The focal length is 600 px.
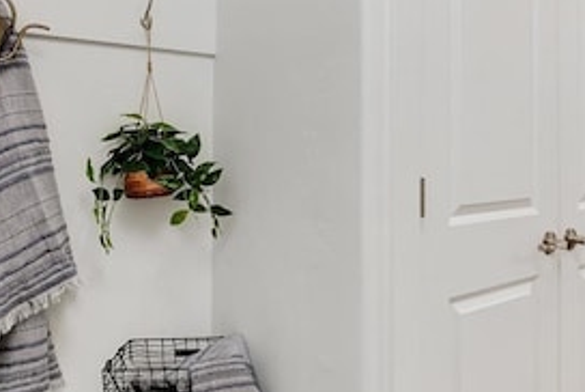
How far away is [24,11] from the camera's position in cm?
138

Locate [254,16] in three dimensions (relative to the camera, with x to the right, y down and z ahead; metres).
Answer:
(-0.09, -0.45, 1.48)

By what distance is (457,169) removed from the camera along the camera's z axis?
1.36 meters

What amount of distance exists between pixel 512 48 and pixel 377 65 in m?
0.50

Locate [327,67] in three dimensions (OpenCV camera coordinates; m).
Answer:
(0.08, -0.28, 1.26)

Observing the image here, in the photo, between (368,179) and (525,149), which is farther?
(525,149)

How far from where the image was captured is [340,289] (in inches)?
49.3

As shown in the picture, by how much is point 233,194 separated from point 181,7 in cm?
51

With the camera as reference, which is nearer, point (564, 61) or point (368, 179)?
point (368, 179)

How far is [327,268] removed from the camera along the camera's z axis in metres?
1.28

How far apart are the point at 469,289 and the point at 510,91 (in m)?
0.51

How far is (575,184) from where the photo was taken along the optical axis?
1.67 m

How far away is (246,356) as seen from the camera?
1.51 metres

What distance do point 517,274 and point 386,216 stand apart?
1.72ft

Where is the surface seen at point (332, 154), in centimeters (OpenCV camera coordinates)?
(9, -9, 125)

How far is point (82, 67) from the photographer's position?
1479 mm

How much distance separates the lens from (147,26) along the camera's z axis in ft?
5.01

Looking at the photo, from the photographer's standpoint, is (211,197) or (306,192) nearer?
(306,192)

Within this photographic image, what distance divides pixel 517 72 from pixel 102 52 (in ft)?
3.43

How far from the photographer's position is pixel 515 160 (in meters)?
1.49

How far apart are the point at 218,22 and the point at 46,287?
79 cm
